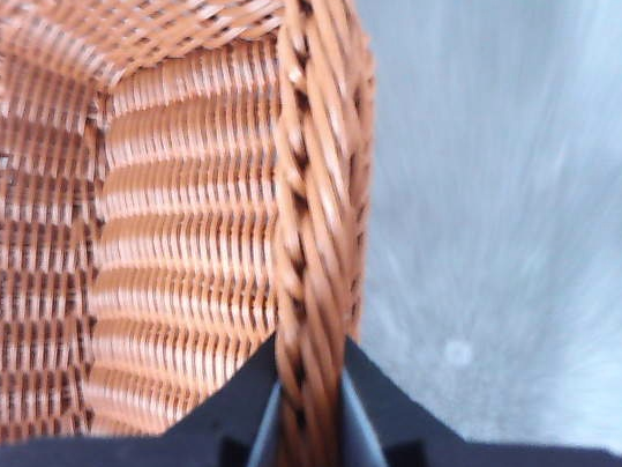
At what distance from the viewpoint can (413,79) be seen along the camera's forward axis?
0.760ft

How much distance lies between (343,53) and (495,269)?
0.468 feet

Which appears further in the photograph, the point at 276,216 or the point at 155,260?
the point at 155,260

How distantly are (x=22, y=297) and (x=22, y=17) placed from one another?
0.362 ft

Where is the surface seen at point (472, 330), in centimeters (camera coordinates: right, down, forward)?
(6.7, 4.0, 21.5)

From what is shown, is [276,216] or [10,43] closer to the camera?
[276,216]

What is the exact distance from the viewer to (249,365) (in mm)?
107

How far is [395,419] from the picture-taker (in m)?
0.09

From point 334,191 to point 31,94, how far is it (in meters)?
0.18

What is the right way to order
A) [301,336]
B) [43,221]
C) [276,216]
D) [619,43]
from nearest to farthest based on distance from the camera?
1. [301,336]
2. [276,216]
3. [619,43]
4. [43,221]

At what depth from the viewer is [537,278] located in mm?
207

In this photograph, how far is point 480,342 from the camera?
214 millimetres

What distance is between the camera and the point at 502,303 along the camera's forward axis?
21.2 centimetres

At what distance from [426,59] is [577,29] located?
60 mm

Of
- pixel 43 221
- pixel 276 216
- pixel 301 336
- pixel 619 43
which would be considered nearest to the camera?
pixel 301 336

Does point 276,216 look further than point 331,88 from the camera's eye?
Yes

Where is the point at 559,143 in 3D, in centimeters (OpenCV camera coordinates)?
(9.9, -3.6, 20.8)

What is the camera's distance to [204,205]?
0.20 m

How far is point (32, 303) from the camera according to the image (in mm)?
220

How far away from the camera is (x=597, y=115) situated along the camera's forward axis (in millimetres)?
203

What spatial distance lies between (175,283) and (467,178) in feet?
0.42

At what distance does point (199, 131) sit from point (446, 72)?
0.11m

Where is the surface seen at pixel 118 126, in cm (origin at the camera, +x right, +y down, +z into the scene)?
(-8.8, -4.9, 23.9)
